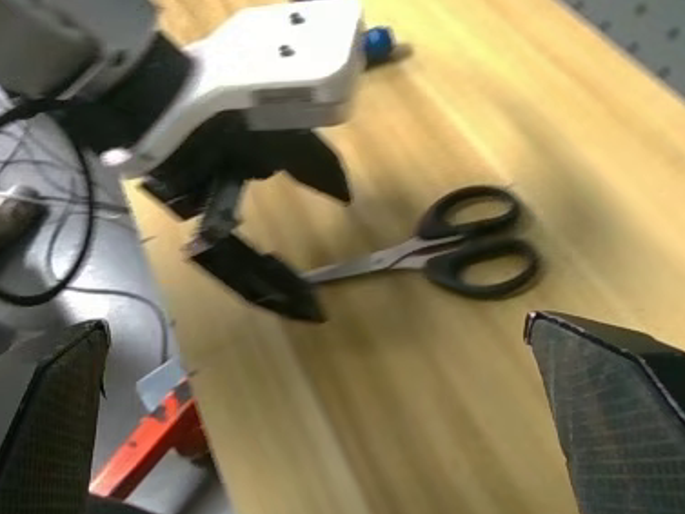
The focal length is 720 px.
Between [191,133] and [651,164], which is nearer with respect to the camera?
[191,133]

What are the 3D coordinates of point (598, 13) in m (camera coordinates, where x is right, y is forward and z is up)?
(0.139, 0.418, 0.133)

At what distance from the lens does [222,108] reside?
0.869ft

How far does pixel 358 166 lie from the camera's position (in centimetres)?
39.2

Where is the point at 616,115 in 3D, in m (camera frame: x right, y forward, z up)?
(0.134, 0.375, 0.069)

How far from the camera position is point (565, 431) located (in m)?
0.101

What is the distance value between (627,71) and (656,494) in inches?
13.81

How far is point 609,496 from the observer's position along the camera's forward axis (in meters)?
0.087

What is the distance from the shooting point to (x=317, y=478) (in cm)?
30.4

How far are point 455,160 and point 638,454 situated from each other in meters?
0.308

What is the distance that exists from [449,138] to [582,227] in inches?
3.37

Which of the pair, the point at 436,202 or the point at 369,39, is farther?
the point at 369,39

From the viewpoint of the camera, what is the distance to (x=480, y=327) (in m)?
0.327

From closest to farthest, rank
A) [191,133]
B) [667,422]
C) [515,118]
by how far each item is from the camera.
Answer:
[667,422], [191,133], [515,118]

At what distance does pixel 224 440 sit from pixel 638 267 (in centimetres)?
19.6

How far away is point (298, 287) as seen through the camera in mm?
325

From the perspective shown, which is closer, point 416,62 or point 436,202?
point 436,202

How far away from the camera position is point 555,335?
10.4 cm

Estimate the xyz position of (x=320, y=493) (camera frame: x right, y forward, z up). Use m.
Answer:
(-0.009, 0.300, -0.099)

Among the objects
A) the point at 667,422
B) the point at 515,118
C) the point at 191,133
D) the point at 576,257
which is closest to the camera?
the point at 667,422

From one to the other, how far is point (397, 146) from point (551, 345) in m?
0.297

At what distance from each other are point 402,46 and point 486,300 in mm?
181

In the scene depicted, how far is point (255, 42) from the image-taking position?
0.267 meters
